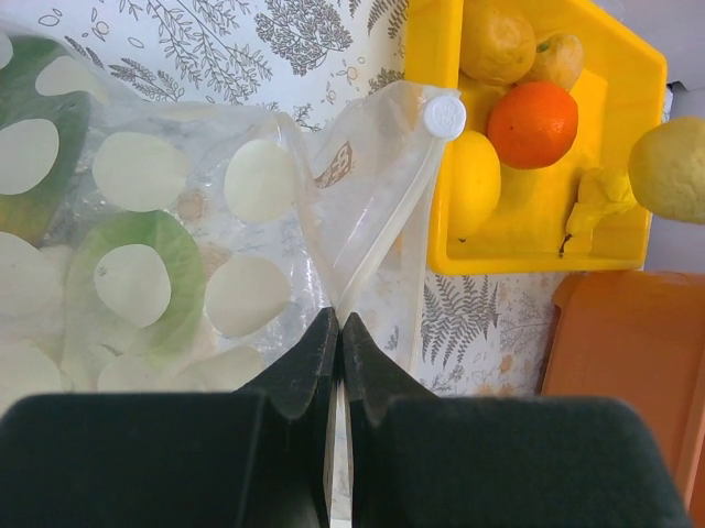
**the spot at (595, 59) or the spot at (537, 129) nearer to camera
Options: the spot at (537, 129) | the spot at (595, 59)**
the spot at (537, 129)

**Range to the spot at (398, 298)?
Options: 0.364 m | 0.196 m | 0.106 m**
0.364 m

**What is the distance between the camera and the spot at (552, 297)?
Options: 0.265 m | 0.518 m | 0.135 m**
0.518 m

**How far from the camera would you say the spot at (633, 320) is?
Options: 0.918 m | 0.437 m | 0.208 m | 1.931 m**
0.437 m

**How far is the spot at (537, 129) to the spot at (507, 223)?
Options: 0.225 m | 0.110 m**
0.110 m

